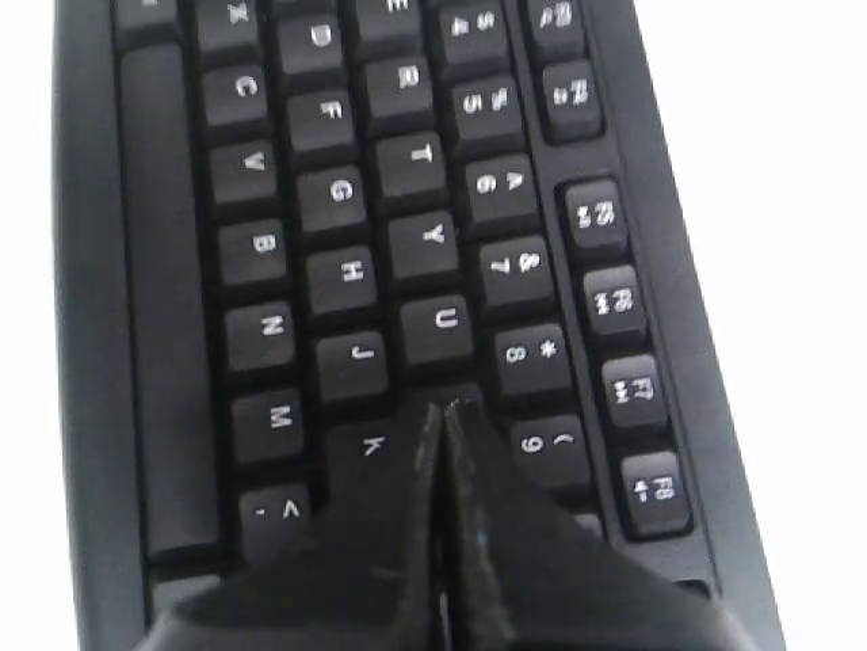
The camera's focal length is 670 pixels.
the keyboard seen at (340, 204) ahead of fingertips along the gripper's axis = 46 mm
sideways offset of the keyboard seen at (340, 204) from fingertips = left by 21 mm
